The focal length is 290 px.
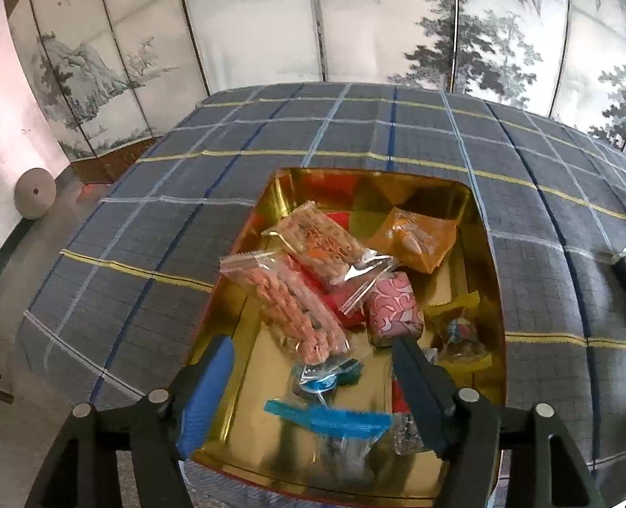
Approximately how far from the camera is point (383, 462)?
5.36 inches

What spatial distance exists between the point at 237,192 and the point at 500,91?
108.7 cm

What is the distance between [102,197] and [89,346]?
0.28m

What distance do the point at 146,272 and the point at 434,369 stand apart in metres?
0.27

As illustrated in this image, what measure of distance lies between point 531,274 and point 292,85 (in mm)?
609

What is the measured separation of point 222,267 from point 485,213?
259mm

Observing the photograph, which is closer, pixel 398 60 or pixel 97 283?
pixel 97 283

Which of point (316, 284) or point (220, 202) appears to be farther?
point (220, 202)

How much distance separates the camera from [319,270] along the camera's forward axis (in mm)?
197

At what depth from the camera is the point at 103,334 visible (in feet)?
0.69

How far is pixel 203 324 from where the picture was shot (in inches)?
6.30

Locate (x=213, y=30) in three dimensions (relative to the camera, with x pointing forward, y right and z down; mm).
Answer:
(819, -388, -885)

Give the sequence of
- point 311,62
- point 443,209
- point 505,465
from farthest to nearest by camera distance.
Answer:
point 311,62, point 443,209, point 505,465

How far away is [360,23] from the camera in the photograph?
76.1 cm

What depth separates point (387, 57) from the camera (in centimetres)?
84.0

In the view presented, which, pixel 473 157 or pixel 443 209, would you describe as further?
pixel 473 157

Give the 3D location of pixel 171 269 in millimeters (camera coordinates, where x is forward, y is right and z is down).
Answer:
(253, -138, 15)

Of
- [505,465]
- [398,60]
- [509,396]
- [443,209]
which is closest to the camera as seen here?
[505,465]

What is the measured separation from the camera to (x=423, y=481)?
0.12 meters

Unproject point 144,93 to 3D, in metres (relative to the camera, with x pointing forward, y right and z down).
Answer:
(1.095, -0.849, -0.822)

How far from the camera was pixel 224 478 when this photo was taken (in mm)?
135

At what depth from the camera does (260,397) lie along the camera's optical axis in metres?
0.17

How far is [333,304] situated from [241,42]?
114.0cm
